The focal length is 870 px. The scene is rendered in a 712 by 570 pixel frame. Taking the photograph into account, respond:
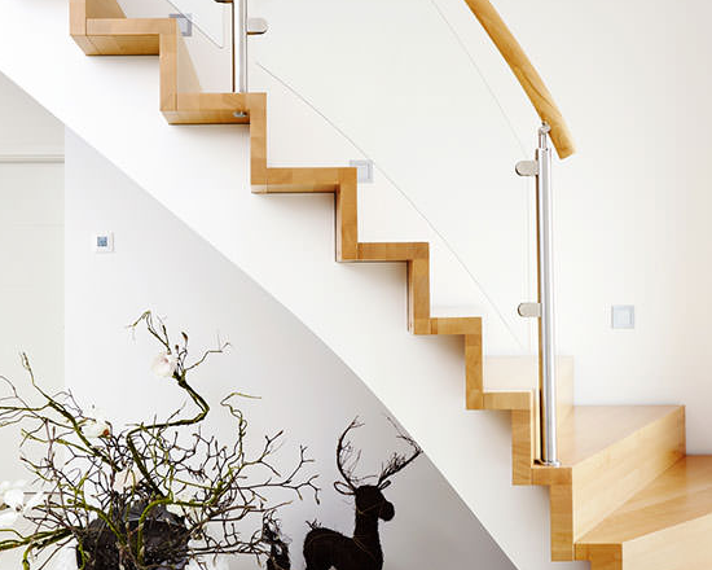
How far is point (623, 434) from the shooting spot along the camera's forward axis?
263cm

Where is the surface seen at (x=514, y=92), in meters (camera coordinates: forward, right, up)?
(3.05, 0.56, 0.67)

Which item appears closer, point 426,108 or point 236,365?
point 426,108

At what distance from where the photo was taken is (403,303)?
2.45 meters

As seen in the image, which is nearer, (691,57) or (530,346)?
(530,346)

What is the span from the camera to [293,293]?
2485 mm

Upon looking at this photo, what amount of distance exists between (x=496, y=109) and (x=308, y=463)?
5.53 ft

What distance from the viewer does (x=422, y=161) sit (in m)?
2.36

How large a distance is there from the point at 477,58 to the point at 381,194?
1058 millimetres

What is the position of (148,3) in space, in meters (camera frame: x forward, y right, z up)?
(2.93, -0.66, 0.90)

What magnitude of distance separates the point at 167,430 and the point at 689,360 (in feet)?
6.78

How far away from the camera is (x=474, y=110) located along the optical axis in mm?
2415

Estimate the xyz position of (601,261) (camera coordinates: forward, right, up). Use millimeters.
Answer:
(3338, 957, 94)

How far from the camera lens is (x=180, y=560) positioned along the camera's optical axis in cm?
268

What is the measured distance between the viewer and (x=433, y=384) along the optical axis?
7.91 ft

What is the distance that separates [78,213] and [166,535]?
1.43 metres

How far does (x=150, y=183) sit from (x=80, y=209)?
1.11 metres

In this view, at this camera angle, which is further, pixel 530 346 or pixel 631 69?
pixel 631 69

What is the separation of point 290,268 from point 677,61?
186 cm

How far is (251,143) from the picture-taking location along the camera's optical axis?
7.74 ft

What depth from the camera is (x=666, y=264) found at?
3325mm
